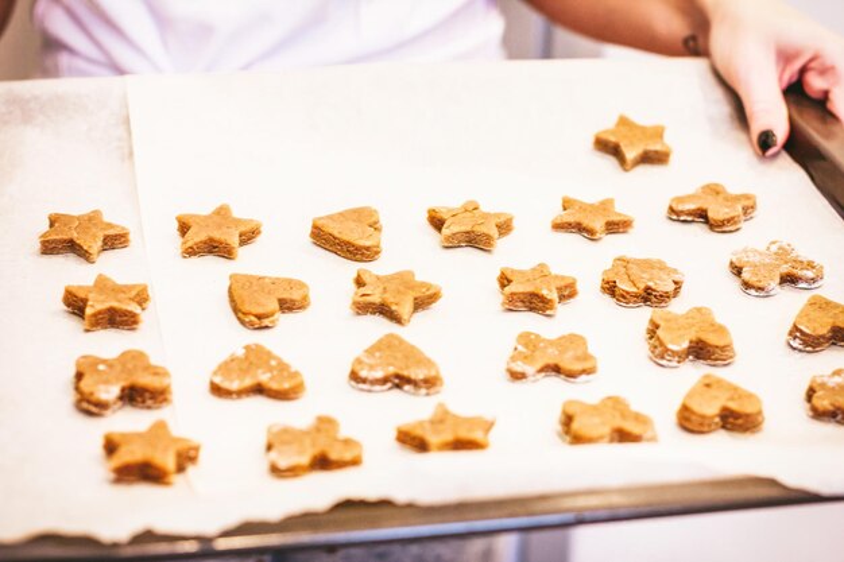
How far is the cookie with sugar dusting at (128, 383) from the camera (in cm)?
85.2
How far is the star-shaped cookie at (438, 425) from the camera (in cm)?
83.8
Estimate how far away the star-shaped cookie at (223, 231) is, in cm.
95.3
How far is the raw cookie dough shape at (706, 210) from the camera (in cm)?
99.7
